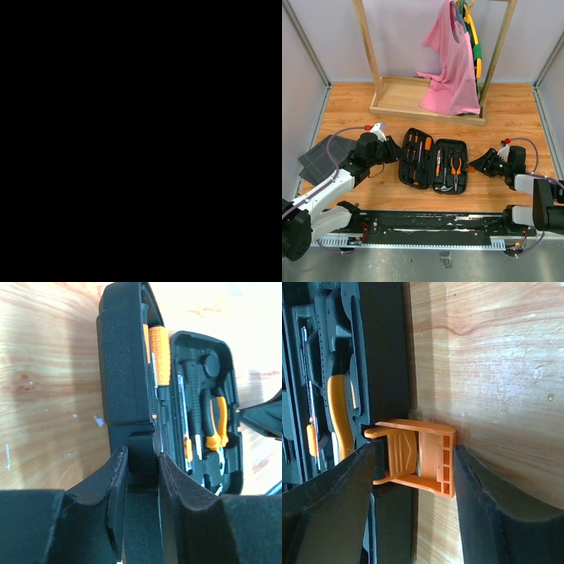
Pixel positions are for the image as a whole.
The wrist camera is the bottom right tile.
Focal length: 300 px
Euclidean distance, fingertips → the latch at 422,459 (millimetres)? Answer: 13 millimetres
